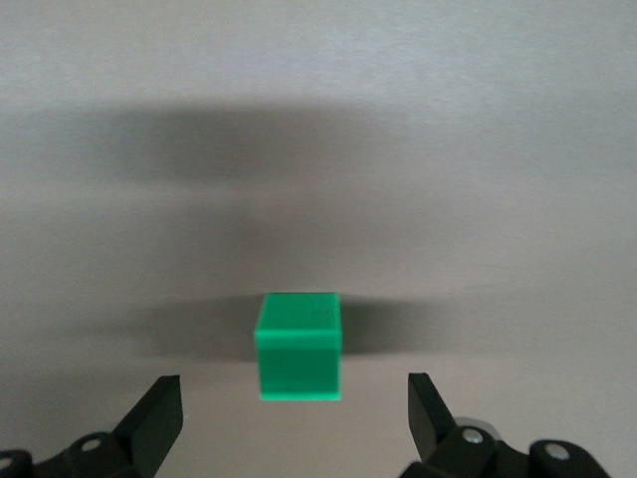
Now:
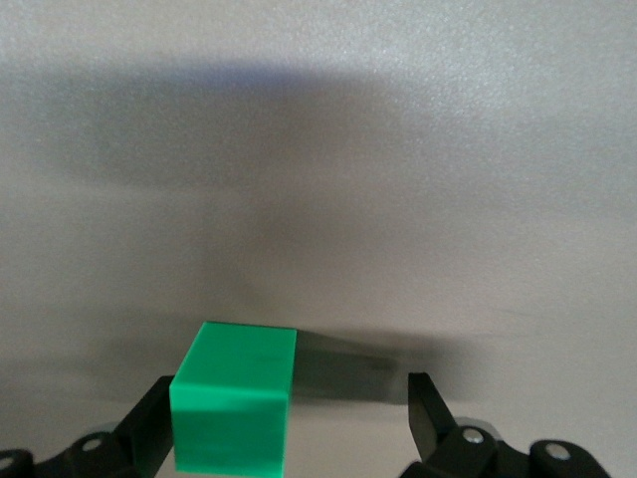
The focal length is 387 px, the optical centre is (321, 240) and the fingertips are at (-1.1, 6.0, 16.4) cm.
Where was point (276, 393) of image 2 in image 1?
[332, 331]
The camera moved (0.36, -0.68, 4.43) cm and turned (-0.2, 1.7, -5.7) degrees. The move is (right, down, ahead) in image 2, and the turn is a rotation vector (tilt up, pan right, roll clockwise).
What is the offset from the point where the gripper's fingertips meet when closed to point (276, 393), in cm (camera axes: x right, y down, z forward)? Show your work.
Match in image 1: (332, 331)
Lens distortion: small
Corrected for the turn = (332, 331) rotated by (0.2, -1.7, 5.7) degrees = (312, 330)
Parallax in y = 330 - 393 = -63 px
Pixels from centre = 330 - 240 = 90 px
Depth = (focal length * move down - pixels from centre * move ahead) / parallax = (387 * (-0.68) - 90 * 4.43) / (-63) = (-263.16 - 398.7) / (-63) = -661.86 / (-63) = 10.5 cm
Right of the camera = (x - centre x) * depth / focal length = (276 - 321) * 10.5 / 387 = -1.2 cm
Down from the camera = (y - centre y) * depth / focal length = (393 - 240) * 10.5 / 387 = 4.2 cm
From the fingertips = (right, down, depth) - fingertips = (-1.2, 4.2, 10.5) - (-1.1, 6.0, 16.4) = (-0.1, -1.8, -5.9) cm
Between the fingers? no
